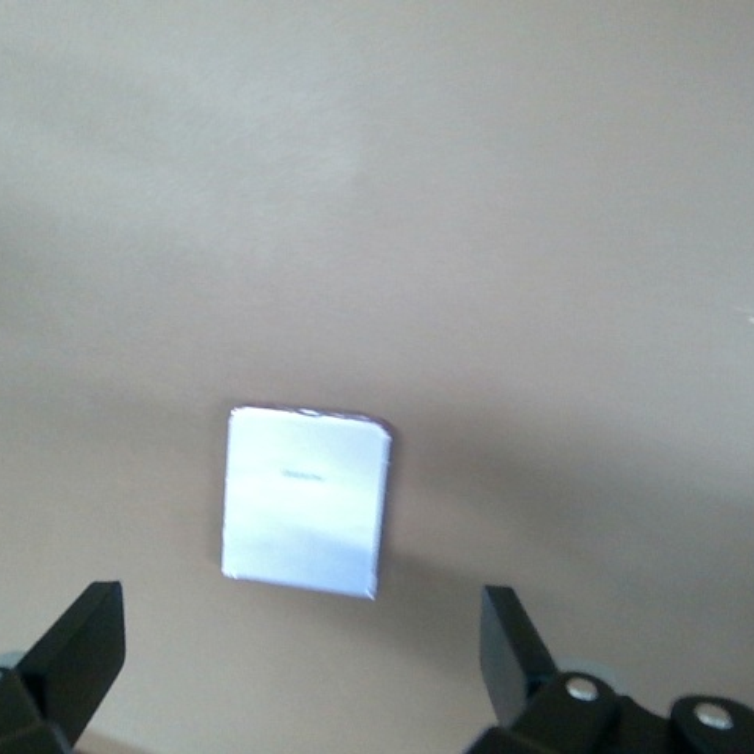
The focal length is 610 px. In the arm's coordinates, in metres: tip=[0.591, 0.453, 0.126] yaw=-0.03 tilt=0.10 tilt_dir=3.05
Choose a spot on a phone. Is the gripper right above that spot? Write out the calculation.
Phone: pixel (307, 470)
Spot straight below the gripper: (348, 480)
Offset right in the picture ≈ -0.019 m
Offset up in the picture ≈ 0.004 m
Picture right, in the arm's axes = (cos(yaw), sin(yaw)) = (cos(-0.03), sin(-0.03)) = (1.000, -0.030)
Picture up, in the arm's axes = (-sin(yaw), cos(yaw)) = (0.030, 1.000)
Move = offset right × picture right + offset up × picture up = -0.019 × (1.000, -0.030) + 0.004 × (0.030, 1.000) = (-0.019, 0.005) m
Target = tip + move = (0.591, 0.453) + (-0.019, 0.005) = (0.572, 0.458) m
Distance to move = √((-0.019)² + 0.005²) = 0.01965 m
Lined up (within 0.02 m)? 0.01965 < 0.02, so yes
